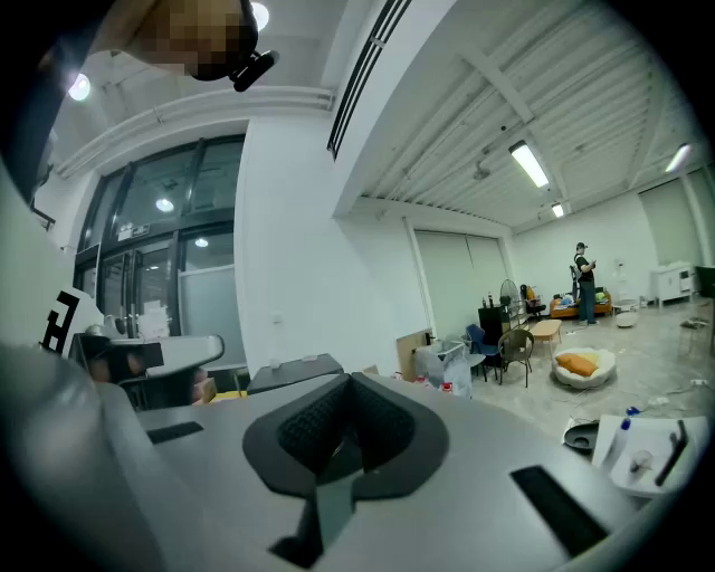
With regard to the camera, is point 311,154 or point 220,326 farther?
point 311,154

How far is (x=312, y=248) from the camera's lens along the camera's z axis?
1.85 metres

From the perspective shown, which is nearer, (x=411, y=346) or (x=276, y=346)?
(x=276, y=346)

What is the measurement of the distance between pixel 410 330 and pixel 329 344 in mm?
1083

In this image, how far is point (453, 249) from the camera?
2.95 metres

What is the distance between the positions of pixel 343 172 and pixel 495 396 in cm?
308.1

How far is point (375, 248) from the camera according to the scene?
2135mm

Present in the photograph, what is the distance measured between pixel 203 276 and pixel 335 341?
70.31 inches

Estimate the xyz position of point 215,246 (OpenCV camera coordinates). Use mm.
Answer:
(-1741, -559, 1765)

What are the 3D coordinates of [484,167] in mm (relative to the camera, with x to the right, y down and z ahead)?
(1288, -1207, 1185)

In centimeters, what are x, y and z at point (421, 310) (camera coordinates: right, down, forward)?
(96.1, 27.5, 224.4)

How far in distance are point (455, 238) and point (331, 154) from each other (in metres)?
2.76

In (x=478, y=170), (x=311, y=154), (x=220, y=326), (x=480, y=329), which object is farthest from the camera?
(x=480, y=329)

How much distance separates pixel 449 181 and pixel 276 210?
2258 millimetres

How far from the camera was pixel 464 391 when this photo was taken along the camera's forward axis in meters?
1.63

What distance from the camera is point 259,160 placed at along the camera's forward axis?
1766 millimetres

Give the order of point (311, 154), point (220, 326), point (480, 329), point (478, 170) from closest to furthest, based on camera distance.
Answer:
1. point (478, 170)
2. point (220, 326)
3. point (311, 154)
4. point (480, 329)

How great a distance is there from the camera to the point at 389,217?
7.571ft

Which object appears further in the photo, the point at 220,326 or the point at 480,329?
the point at 480,329

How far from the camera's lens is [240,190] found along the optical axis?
64.64 inches

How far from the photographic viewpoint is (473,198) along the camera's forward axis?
230.4cm

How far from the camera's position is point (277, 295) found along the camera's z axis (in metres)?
1.65

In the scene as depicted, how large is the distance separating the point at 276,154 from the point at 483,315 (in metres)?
4.00
